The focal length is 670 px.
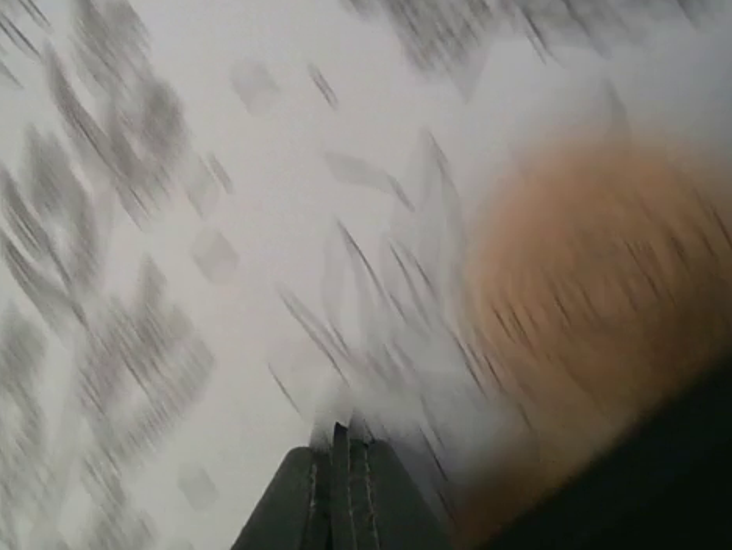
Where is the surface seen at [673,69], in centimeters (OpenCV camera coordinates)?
(4.1, -2.7, 9.0)

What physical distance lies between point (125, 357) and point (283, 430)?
26 mm

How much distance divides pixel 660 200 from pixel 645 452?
0.113 ft

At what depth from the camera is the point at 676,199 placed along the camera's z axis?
9.2 centimetres

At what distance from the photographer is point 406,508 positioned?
0.07m

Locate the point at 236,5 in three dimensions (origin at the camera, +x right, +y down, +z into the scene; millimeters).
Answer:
(-18, -37, 91)

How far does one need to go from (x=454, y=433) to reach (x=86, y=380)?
5.4cm

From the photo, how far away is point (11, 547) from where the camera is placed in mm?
102

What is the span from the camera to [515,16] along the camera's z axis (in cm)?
9.0

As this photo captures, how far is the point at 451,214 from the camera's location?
0.306ft

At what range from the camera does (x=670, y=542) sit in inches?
3.78

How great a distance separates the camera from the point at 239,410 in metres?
0.10

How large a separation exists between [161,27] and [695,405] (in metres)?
0.09

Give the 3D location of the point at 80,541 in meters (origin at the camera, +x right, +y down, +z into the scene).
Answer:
(-0.044, 0.040, 0.101)

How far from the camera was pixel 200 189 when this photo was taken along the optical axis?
0.09 m

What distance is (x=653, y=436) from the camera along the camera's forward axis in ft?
0.31

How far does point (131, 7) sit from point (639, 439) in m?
0.09
